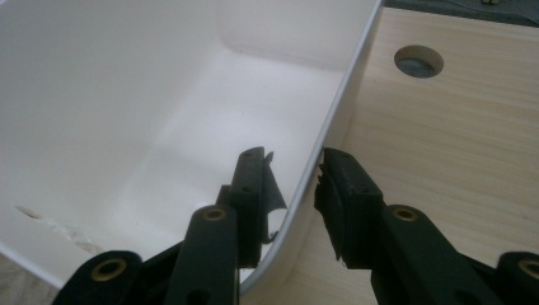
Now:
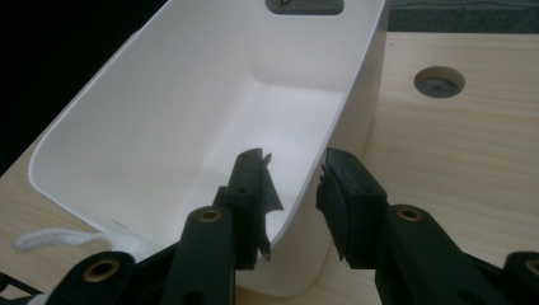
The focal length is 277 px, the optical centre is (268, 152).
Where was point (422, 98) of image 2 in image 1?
[402, 76]
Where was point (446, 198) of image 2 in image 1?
[423, 180]
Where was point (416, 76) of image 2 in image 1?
[396, 54]
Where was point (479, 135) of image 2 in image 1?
[456, 118]
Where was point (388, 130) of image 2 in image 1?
[367, 107]
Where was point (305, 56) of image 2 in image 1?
[285, 17]
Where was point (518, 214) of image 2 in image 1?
[488, 197]
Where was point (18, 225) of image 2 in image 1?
out of view
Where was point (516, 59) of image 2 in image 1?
[491, 45]
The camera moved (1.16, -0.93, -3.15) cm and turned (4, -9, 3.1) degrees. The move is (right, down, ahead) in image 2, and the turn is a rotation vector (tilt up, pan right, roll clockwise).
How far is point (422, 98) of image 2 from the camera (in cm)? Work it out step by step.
In image 1: (402, 76)
Lens distortion: small
Corrected for the turn = (402, 76) rotated by (-4, 9, -3.1) degrees = (453, 82)
Parallax in x = 453 - 422 = 31 px
Pixels from centre = 453 - 268 = 185 px
Depth = (focal length * move right - pixels from centre * move ahead) / parallax = (277 * 1.16 - 185 * (-3.15)) / 31 = (321.32 - (-582.75)) / 31 = 904.07 / 31 = 29.2 cm
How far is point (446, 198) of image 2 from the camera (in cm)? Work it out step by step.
In image 1: (423, 180)
Lens distortion: small
Corrected for the turn = (423, 180) rotated by (-4, 9, -3.1) degrees = (490, 193)
Parallax in x = 490 - 446 = 44 px
Pixels from centre = 490 - 268 = 222 px
Depth = (focal length * move right - pixels from centre * move ahead) / parallax = (277 * 1.16 - 222 * (-3.15)) / 44 = (321.32 - (-699.3)) / 44 = 1020.62 / 44 = 23.2 cm
